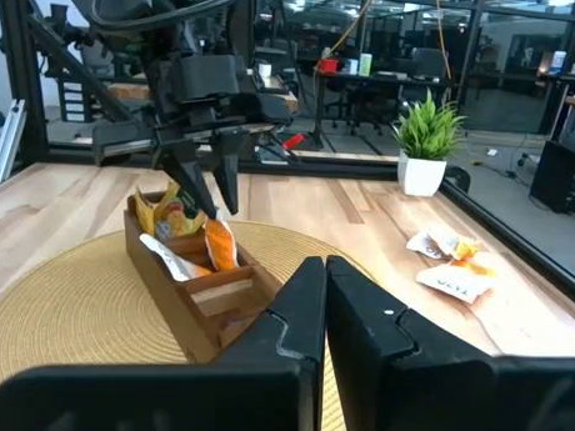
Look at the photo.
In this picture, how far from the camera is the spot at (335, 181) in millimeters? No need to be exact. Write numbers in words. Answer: Seven hundred forty-four millimetres
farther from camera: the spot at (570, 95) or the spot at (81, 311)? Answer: The spot at (570, 95)
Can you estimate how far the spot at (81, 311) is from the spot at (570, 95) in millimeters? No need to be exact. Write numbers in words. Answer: Four thousand two hundred twenty-three millimetres
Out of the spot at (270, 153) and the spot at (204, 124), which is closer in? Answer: The spot at (204, 124)
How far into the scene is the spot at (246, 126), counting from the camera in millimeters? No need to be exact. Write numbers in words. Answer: Three hundred eighty-seven millimetres
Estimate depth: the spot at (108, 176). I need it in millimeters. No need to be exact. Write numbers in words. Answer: Six hundred eighty-two millimetres
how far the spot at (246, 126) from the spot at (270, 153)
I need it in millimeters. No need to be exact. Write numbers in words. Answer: Three hundred eighty-seven millimetres
